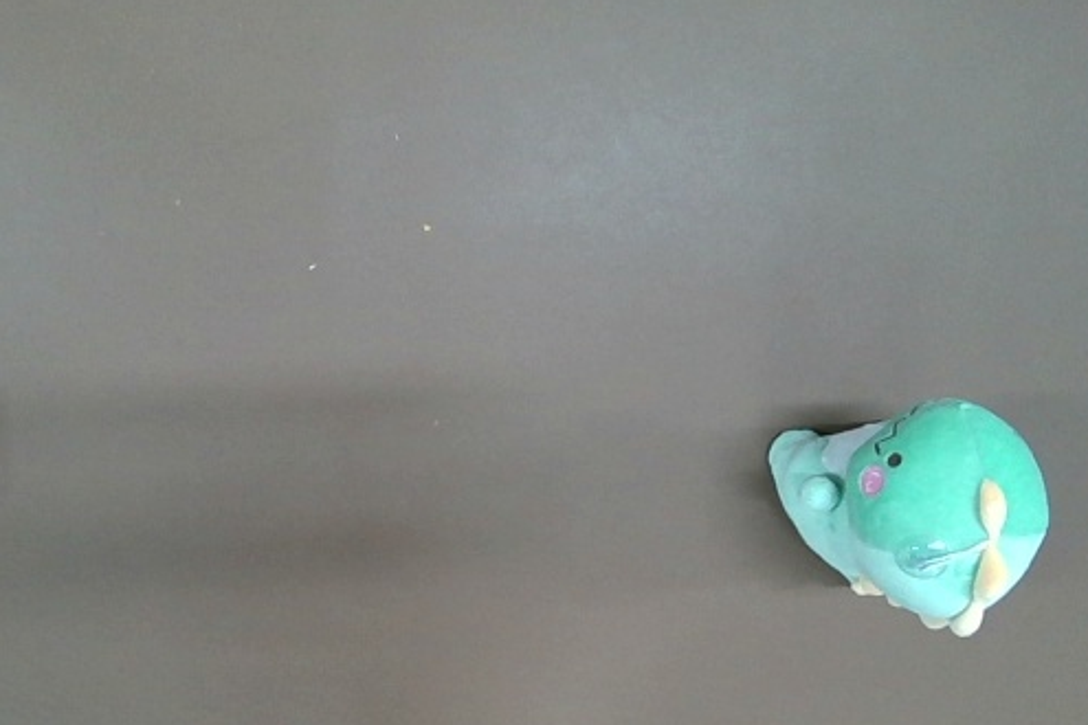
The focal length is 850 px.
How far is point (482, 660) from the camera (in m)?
0.661
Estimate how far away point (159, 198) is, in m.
0.571
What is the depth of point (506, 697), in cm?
67.0
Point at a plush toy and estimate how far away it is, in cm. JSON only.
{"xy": [924, 504], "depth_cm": 45.6}
